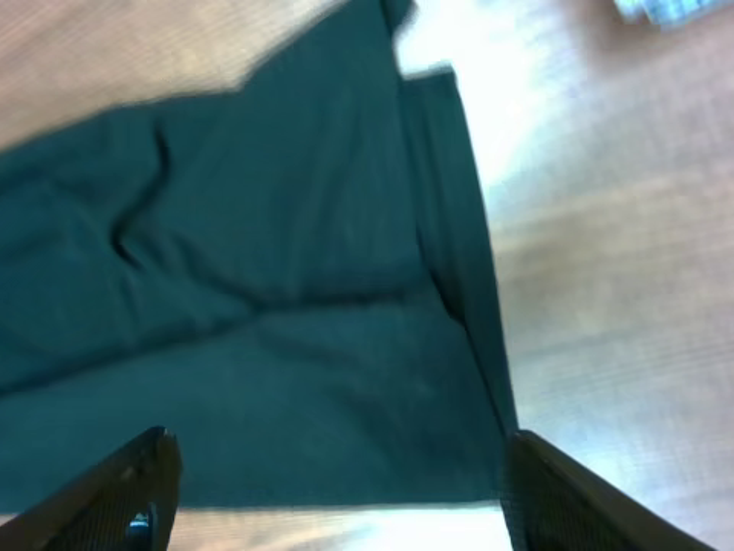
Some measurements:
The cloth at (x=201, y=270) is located 0.25 metres from the end effector's fingertips.
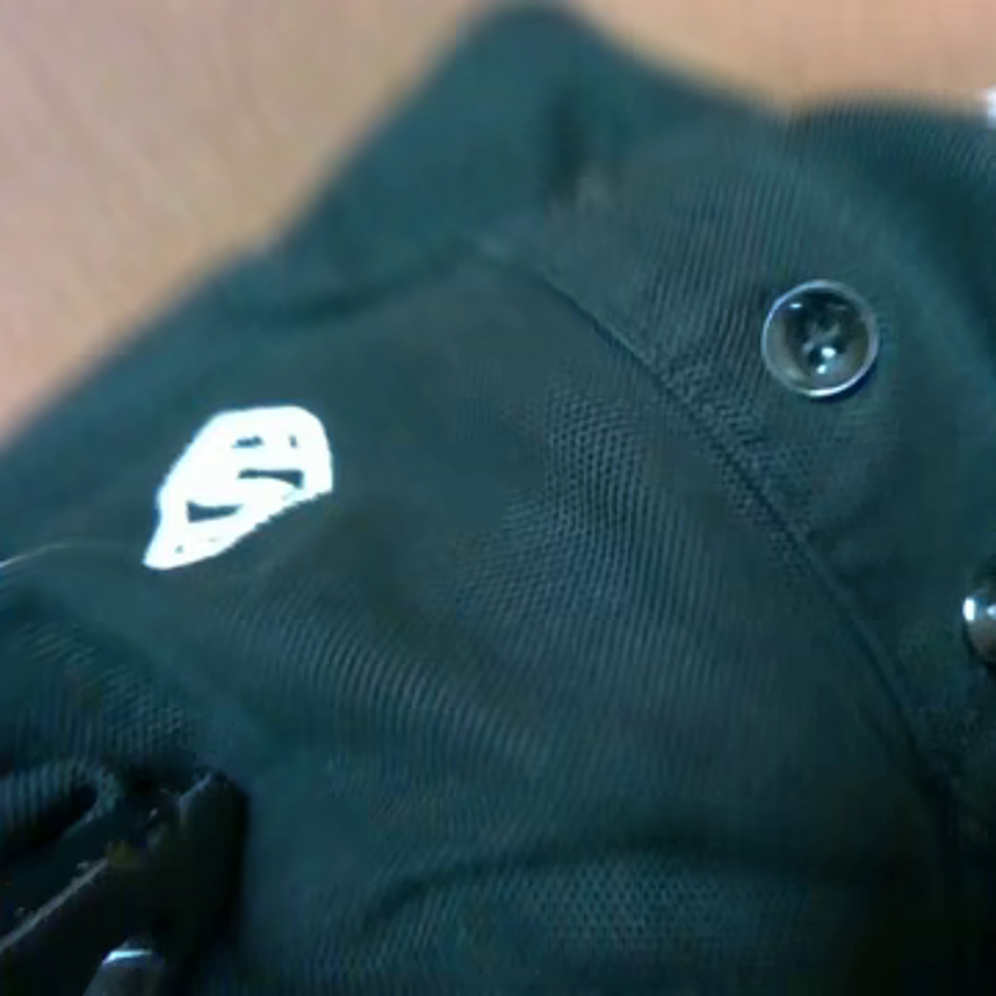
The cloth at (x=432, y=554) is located 0.03 metres from the end effector's fingertips.
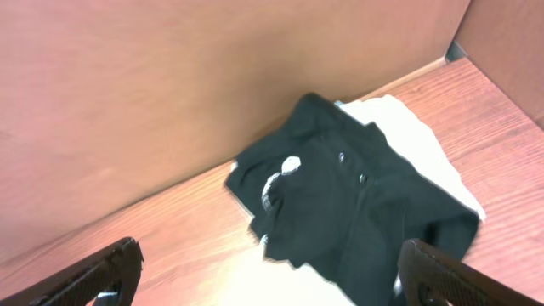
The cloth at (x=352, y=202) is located 0.25 metres from the end effector's fingertips.
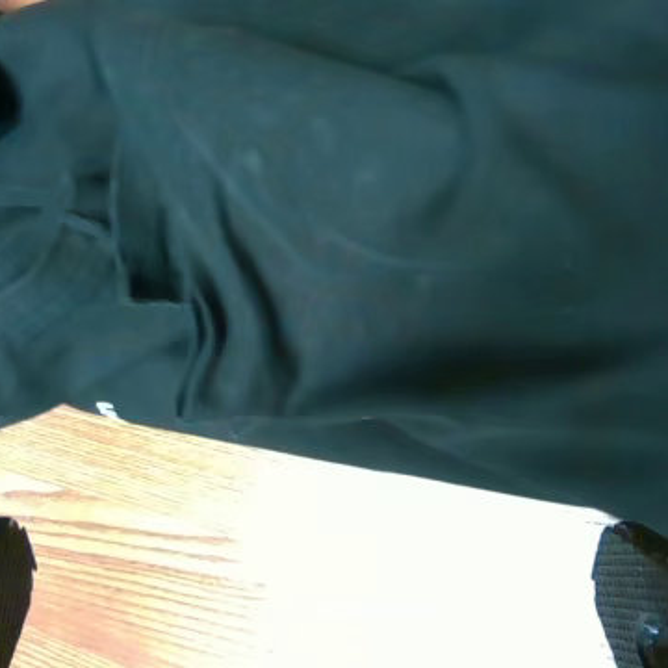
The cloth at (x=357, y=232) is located 0.14 metres from the end effector's fingertips.
